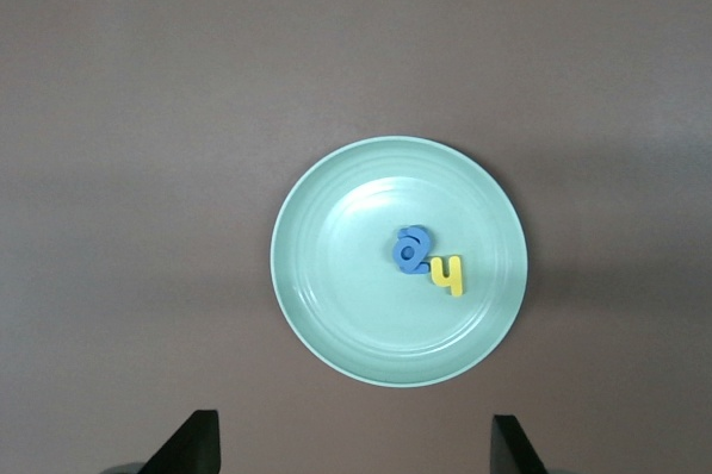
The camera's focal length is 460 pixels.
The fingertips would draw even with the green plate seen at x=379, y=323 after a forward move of 224 mm.
